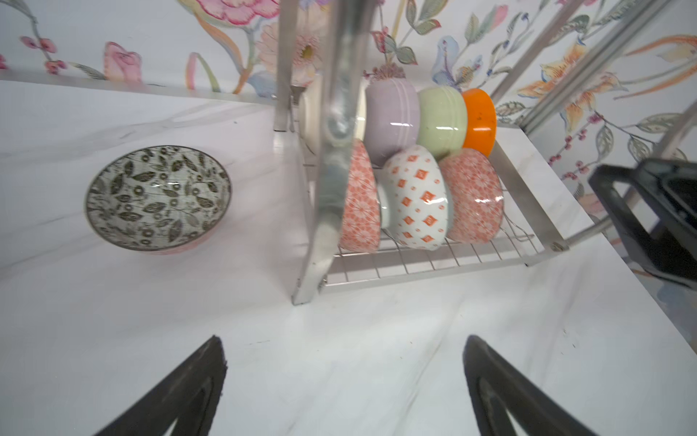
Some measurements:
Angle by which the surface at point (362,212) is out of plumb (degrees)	36°
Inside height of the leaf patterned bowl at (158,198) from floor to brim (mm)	46 millimeters
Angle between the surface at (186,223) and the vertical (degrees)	82°
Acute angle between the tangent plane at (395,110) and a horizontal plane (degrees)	41°
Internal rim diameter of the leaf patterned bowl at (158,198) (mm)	107 millimeters
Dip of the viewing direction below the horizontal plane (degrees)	54°
